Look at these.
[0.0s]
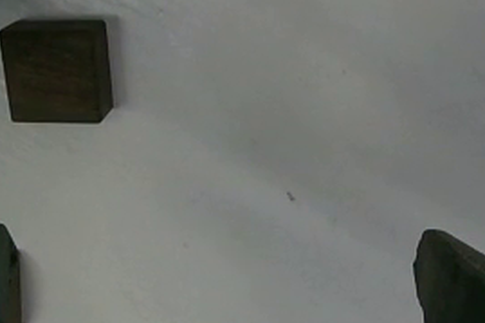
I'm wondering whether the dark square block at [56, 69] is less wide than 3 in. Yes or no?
Yes.

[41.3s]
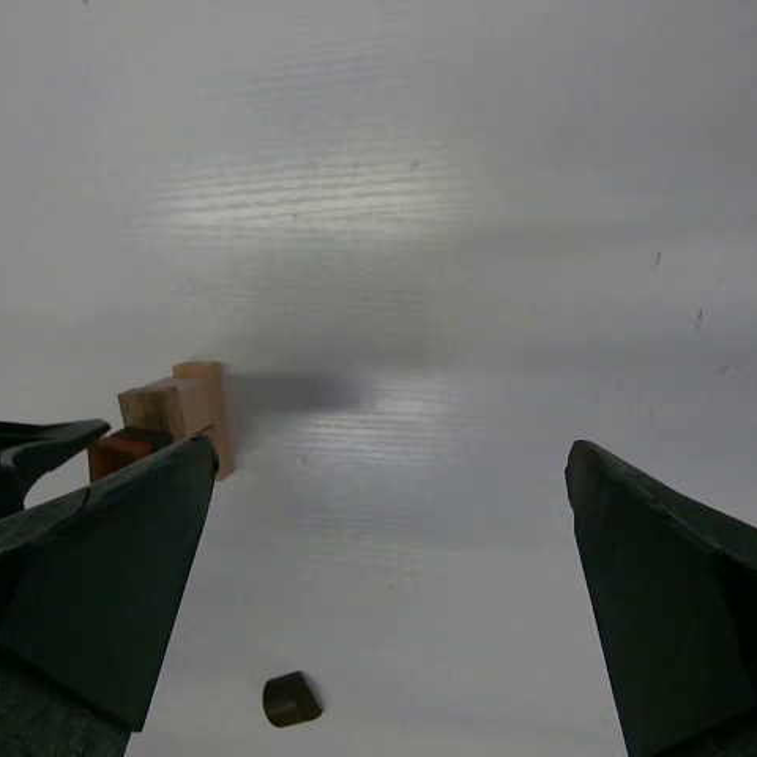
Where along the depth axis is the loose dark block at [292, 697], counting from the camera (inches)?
16.6 in.

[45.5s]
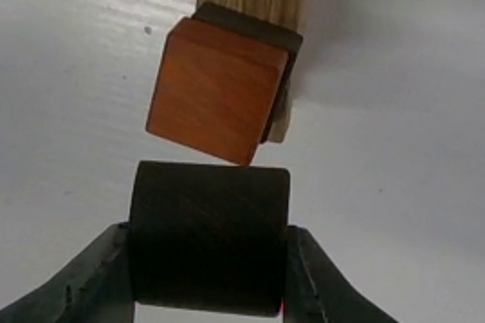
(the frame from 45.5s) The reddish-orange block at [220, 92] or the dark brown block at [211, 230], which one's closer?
The dark brown block.

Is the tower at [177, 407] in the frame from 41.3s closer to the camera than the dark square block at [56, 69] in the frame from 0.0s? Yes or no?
No.

